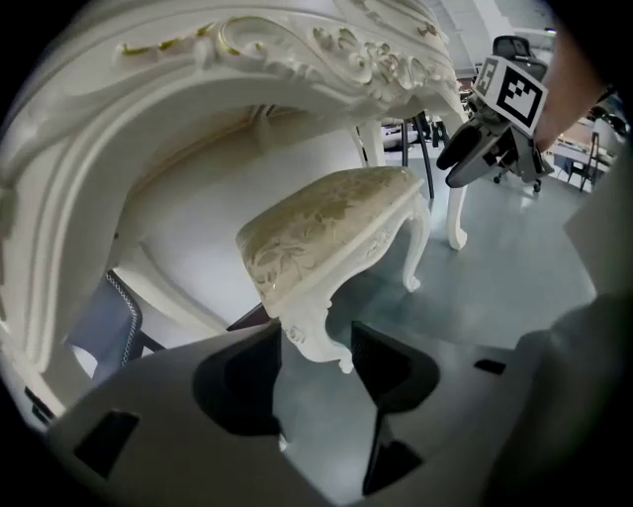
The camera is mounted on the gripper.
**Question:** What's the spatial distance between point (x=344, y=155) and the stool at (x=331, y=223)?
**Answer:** 22.5 in

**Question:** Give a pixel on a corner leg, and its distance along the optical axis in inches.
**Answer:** (x=316, y=332), 7.6 in

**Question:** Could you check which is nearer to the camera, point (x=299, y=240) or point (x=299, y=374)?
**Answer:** point (x=299, y=240)

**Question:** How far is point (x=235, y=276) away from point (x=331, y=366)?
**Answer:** 17.0 in

